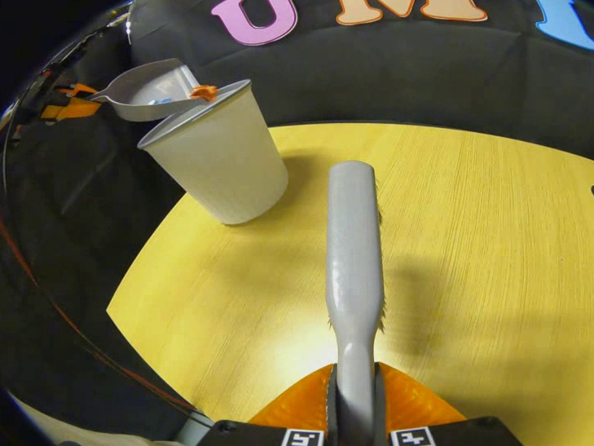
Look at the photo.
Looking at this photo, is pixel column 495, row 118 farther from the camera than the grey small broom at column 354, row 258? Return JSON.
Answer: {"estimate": true}
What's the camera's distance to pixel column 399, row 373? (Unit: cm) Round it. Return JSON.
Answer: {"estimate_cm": 10}
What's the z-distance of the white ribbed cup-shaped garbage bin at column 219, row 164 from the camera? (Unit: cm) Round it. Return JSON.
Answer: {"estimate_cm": 28}
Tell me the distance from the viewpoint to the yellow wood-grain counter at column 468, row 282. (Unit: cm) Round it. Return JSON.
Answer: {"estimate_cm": 19}
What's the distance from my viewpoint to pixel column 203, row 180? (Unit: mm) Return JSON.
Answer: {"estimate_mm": 293}
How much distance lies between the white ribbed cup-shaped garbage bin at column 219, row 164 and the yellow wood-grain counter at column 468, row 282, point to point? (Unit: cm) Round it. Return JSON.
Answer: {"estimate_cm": 29}
